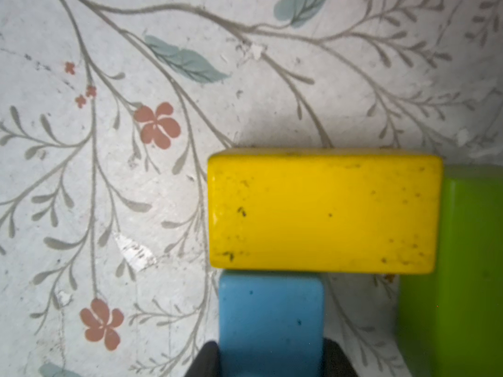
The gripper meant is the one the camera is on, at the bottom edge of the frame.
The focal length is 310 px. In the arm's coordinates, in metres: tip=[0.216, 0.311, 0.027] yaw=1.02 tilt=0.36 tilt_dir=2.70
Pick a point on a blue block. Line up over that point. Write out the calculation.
Blue block: pixel (270, 315)
Where the gripper would land: (274, 360)
Gap right in the image ≈ -0.001 m
Gap up in the image ≈ 0.019 m
Image right, in the arm's axes = (cos(yaw), sin(yaw)) = (cos(1.02), sin(1.02)) = (0.523, 0.852)
Image up, in the arm's axes = (-sin(yaw), cos(yaw)) = (-0.852, 0.523)
Move = gap right · image right + gap up · image up = -0.001 · (0.523, 0.852) + 0.019 · (-0.852, 0.523) = (-0.017, 0.009) m
New position = tip + move = (0.216, 0.311) + (-0.017, 0.009) = (0.199, 0.320) m
Length of the move = √((-0.017)² + 0.009²) = 0.019 m
Lined up before moving (within 0.02 m)? 0.019 < 0.02, so yes
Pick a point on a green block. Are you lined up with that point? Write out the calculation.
Green block: pixel (487, 296)
Where the gripper would land: (274, 360)
Gap right in the image ≈ 0.053 m
Gap up in the image ≈ 0.027 m
Image right, in the arm's axes = (cos(yaw), sin(yaw)) = (cos(1.02), sin(1.02)) = (0.523, 0.852)
Image up, in the arm's axes = (-sin(yaw), cos(yaw)) = (-0.852, 0.523)
Move = gap right · image right + gap up · image up = 0.053 · (0.523, 0.852) + 0.027 · (-0.852, 0.523) = (0.005, 0.059) m
New position = tip + move = (0.216, 0.311) + (0.005, 0.059) = (0.221, 0.370) m
Length of the move = √(0.005² + 0.059²) = 0.059 m
Lined up (within 0.02 m)? 0.059 ≥ 0.02, so no
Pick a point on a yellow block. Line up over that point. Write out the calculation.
Yellow block: pixel (323, 211)
Where the gripper would land: (274, 360)
Gap right in the image ≈ 0.012 m
Gap up in the image ≈ 0.045 m
Image right, in the arm's axes = (cos(yaw), sin(yaw)) = (cos(1.02), sin(1.02)) = (0.523, 0.852)
Image up, in the arm's axes = (-sin(yaw), cos(yaw)) = (-0.852, 0.523)
Move = gap right · image right + gap up · image up = 0.012 · (0.523, 0.852) + 0.045 · (-0.852, 0.523) = (-0.032, 0.034) m
New position = tip + move = (0.216, 0.311) + (-0.032, 0.034) = (0.184, 0.345) m
Length of the move = √((-0.032)² + 0.034²) = 0.047 m
Lined up before moving (within 0.02 m)? 0.047 ≥ 0.02, so no
